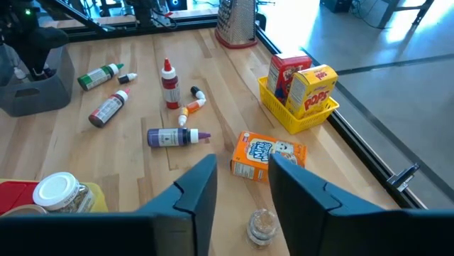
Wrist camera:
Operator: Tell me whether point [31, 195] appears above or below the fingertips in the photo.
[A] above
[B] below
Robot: [B] below
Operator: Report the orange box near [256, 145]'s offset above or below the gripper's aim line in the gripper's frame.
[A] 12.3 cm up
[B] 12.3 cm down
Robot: [B] 12.3 cm down
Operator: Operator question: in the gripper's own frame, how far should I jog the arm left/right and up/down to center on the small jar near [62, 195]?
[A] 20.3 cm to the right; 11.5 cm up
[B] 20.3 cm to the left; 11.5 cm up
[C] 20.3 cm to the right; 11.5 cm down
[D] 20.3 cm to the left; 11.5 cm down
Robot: [D] 20.3 cm to the left; 11.5 cm down
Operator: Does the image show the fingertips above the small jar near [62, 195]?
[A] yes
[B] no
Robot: [A] yes
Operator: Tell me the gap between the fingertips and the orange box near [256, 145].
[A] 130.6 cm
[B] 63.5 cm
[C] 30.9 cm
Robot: [C] 30.9 cm
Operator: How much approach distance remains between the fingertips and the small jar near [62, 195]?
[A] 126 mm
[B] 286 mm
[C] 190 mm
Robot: [A] 126 mm
